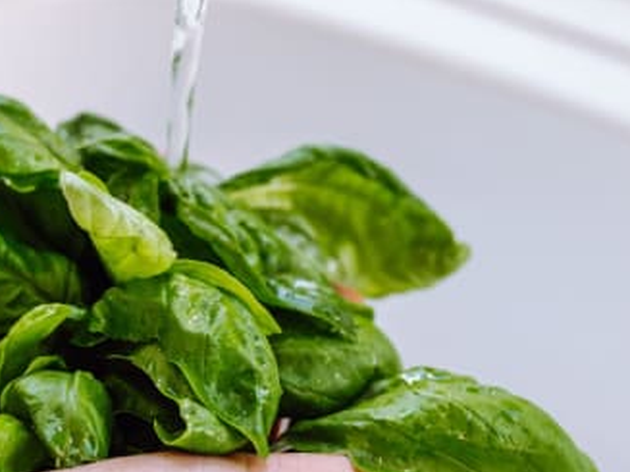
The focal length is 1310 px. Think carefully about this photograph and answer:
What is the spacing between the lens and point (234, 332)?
407mm

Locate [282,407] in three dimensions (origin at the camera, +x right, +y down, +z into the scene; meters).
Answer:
(-0.01, 0.06, 0.45)

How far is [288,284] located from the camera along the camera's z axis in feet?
1.56

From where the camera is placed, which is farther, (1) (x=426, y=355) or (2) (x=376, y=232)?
(1) (x=426, y=355)

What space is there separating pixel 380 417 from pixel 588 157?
0.82 feet

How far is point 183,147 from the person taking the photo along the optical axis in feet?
1.78

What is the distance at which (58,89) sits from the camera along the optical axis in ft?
2.33

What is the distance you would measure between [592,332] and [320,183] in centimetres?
20

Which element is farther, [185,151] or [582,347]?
[582,347]

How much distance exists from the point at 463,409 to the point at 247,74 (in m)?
0.32

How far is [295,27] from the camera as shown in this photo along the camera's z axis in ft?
2.22

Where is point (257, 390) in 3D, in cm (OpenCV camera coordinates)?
(-2, 5, 40)

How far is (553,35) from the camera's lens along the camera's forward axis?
66cm

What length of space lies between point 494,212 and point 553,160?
50 mm

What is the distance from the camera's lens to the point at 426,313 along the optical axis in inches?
28.2

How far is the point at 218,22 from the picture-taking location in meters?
0.69

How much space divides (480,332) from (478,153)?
0.33ft

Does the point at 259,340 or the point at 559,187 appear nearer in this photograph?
the point at 259,340

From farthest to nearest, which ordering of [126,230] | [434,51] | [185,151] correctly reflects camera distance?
[434,51]
[185,151]
[126,230]

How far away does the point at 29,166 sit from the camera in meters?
0.44

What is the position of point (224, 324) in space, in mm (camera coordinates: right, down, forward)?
(-28, 27, 408)

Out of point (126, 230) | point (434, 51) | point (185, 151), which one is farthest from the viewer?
point (434, 51)

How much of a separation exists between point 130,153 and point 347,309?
98 mm
